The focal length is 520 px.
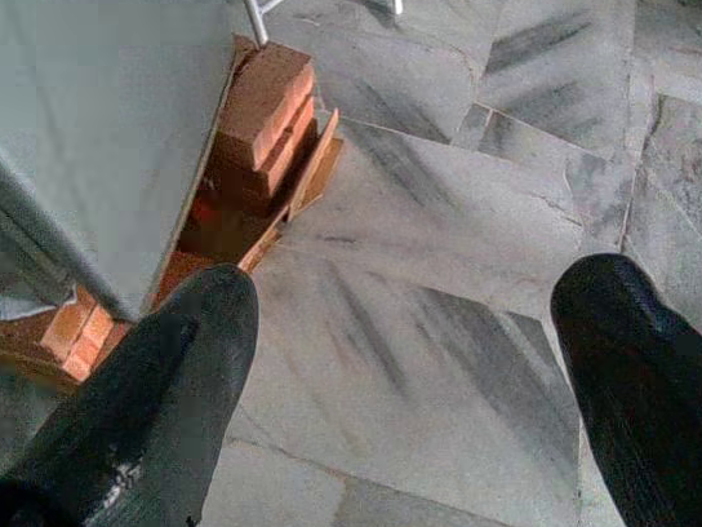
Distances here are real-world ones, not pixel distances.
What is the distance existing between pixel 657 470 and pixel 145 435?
6.5 centimetres

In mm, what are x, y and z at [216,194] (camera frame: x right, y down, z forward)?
(-226, -115, 885)

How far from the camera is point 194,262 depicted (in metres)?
0.79

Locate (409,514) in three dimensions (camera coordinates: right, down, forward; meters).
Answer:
(0.079, 0.337, 0.693)

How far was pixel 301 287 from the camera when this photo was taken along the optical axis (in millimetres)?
851

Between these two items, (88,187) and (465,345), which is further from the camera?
(465,345)

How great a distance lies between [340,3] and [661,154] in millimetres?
770

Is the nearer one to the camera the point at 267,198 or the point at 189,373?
the point at 189,373

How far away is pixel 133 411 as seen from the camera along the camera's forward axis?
61mm

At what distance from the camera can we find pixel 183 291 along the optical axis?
0.288 ft

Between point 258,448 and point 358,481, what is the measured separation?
0.476 ft

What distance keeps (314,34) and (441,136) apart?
0.38 meters

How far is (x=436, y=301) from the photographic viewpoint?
2.785 feet

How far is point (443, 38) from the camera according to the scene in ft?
3.80

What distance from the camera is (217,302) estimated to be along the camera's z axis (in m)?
0.08

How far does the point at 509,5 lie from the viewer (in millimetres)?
1230

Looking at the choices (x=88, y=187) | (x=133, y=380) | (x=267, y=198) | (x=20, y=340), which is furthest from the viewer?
(x=267, y=198)

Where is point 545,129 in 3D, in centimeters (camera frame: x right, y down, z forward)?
(39.2, -26.9, 104.1)

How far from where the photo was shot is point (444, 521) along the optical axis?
69.0 centimetres

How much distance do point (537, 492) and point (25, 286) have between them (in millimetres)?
685

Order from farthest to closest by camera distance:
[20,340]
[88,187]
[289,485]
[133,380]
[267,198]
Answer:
1. [267,198]
2. [289,485]
3. [20,340]
4. [88,187]
5. [133,380]

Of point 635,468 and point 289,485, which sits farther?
point 289,485

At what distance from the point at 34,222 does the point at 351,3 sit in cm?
98.6
